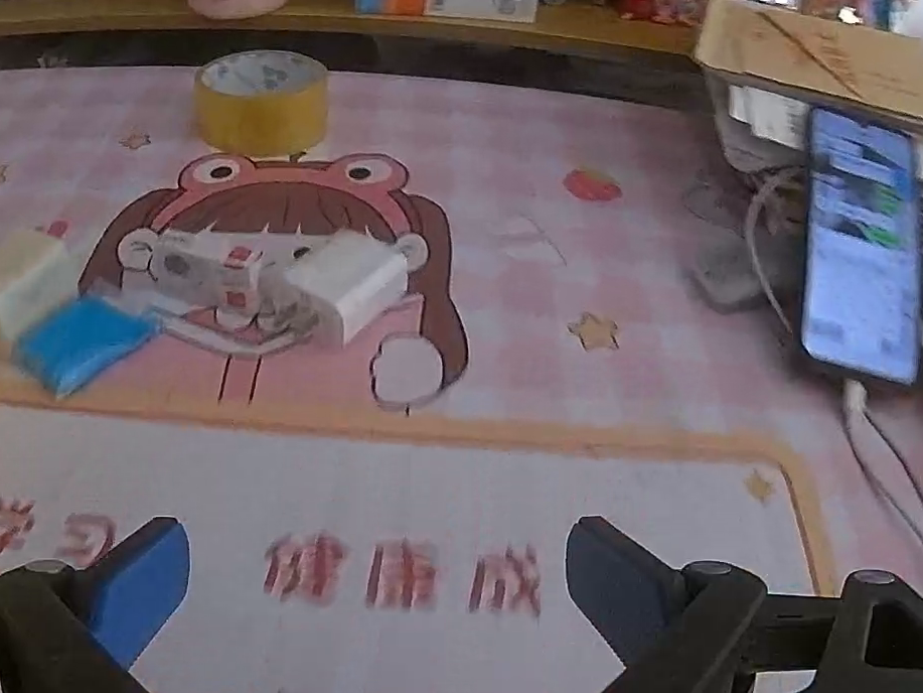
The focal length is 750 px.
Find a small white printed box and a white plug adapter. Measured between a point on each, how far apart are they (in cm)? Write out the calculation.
Small white printed box: pixel (207, 275), depth ≈ 35.0 cm
White plug adapter: pixel (348, 285), depth ≈ 33.6 cm
Difference across the image ≈ 6.8 cm
Depth difference = 35.0 - 33.6 = 1.4 cm
Distance = √(difference across the image² + depth difference²) = √(6.8² + 1.4²) = 6.9 cm
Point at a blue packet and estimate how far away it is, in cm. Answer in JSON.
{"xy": [82, 345], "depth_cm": 32.7}
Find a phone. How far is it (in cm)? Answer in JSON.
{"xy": [862, 255], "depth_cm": 32.8}
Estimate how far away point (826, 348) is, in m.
0.318
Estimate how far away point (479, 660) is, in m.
0.239
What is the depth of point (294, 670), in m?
0.235
